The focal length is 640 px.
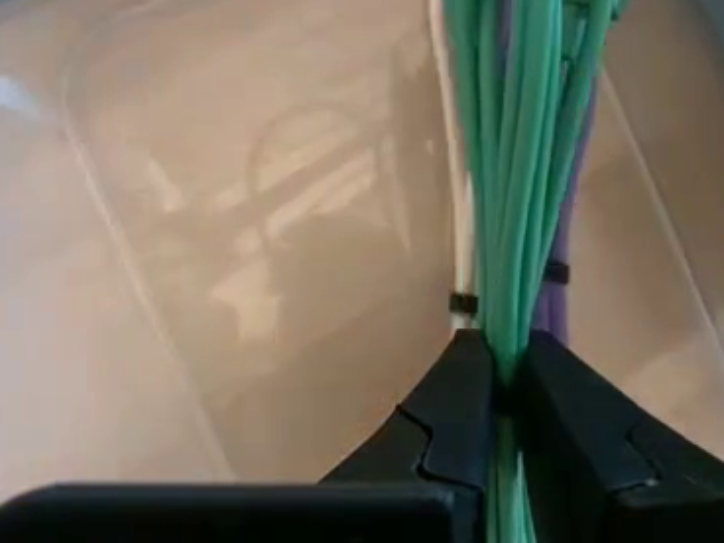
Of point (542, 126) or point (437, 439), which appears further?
point (542, 126)

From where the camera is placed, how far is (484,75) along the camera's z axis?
0.324 feet

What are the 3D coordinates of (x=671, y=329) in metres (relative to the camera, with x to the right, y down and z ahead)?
(0.079, 0.015, 0.155)

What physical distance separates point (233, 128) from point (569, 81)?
7.8 cm

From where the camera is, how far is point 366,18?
149 millimetres

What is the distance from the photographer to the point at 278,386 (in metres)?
0.147

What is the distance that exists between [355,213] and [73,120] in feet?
0.209

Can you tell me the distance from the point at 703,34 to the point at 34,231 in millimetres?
168

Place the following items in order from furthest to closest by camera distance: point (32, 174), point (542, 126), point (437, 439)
point (32, 174), point (542, 126), point (437, 439)

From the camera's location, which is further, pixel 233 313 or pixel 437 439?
pixel 233 313

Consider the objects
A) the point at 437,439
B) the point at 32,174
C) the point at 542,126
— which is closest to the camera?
the point at 437,439

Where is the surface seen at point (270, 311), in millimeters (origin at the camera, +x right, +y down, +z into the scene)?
(-20, 9, 147)

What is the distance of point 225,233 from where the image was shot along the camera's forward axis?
5.77 inches

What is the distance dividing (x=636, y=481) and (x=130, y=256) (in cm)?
11.8

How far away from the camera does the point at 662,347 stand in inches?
6.09

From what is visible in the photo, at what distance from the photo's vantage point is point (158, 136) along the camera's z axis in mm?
146

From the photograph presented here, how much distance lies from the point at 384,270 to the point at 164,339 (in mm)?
51

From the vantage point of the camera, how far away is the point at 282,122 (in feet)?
0.485

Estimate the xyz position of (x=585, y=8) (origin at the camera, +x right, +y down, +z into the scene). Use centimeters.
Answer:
(3.6, -4.3, 9.8)

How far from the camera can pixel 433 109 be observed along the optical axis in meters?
0.150

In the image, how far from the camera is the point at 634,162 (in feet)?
0.507

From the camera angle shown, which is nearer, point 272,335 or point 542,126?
point 542,126

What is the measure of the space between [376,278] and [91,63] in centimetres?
7.8
